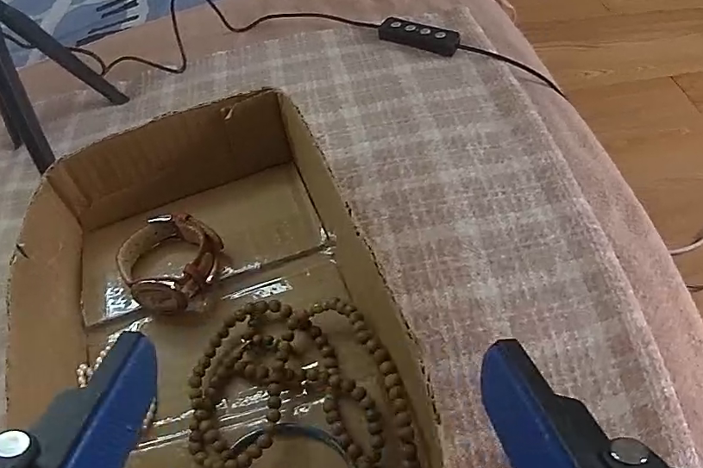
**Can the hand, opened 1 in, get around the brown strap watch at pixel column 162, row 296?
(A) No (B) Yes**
A

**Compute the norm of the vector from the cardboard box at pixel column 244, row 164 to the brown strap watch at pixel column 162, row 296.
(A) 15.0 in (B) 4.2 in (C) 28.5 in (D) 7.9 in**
B

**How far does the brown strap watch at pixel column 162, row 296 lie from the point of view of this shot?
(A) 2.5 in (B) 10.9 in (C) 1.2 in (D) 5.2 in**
B

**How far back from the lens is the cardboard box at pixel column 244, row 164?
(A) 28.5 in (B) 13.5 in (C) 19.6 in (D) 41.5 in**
B

